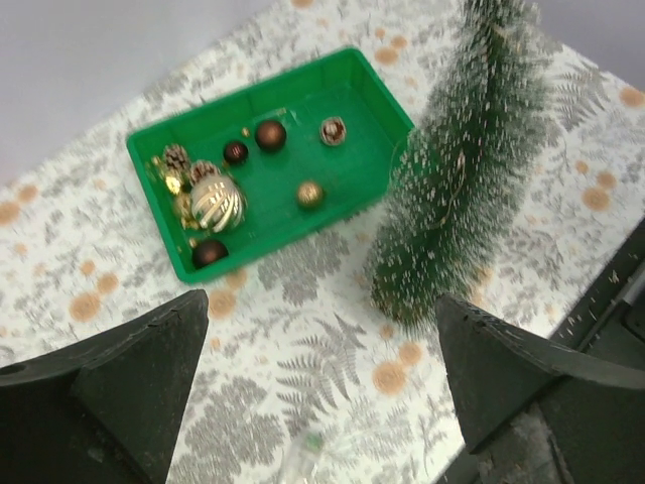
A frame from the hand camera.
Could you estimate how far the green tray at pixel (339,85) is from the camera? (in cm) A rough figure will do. ~64 centimetres
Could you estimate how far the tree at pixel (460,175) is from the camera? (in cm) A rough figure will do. ~28 centimetres
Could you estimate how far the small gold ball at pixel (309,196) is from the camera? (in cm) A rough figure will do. ~54 centimetres
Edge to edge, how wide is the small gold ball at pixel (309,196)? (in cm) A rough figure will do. ~4 centimetres
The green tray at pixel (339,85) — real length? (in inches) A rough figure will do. ~15 inches
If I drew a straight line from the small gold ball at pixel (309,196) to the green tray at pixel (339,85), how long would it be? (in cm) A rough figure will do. ~23 centimetres
